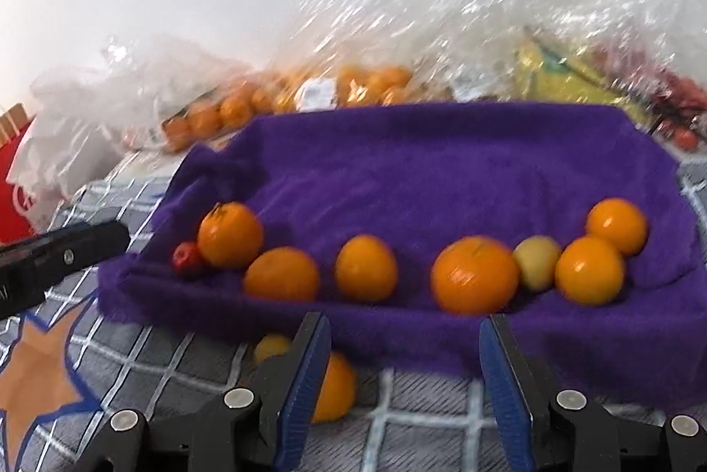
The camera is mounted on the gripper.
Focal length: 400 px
[INFO] breadth of the pale yellow fruit at (537, 261): 0.022 m
[INFO] the purple towel range from camera: 0.302 m
[INFO] the pale yellow fruit at (537, 261) vs the stem farther: The stem
